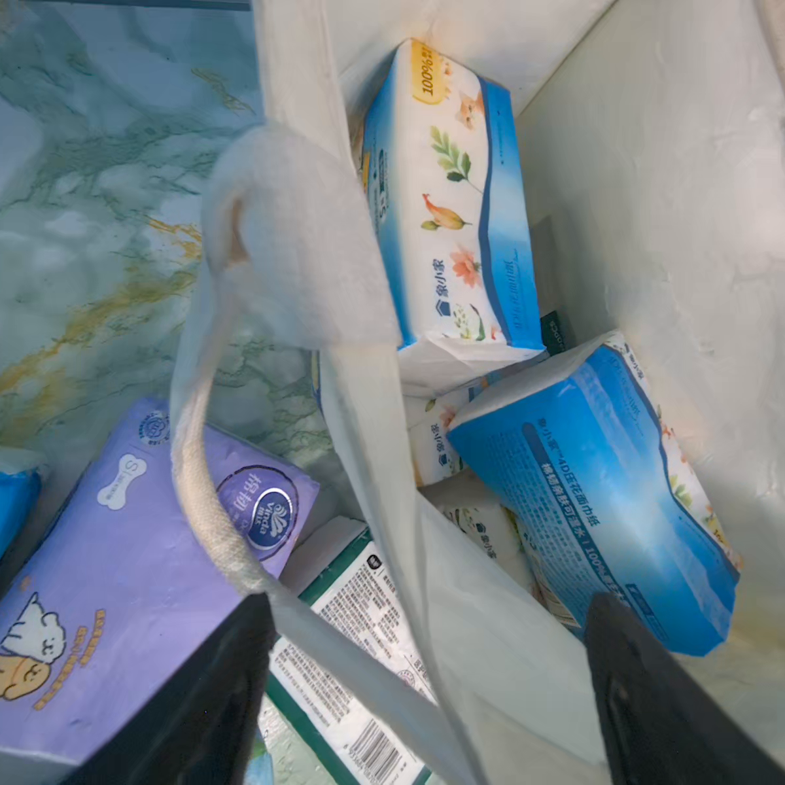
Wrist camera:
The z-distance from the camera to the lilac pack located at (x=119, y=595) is 0.183 m.
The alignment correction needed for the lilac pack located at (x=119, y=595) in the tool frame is 0.126 m left and 0.074 m down.
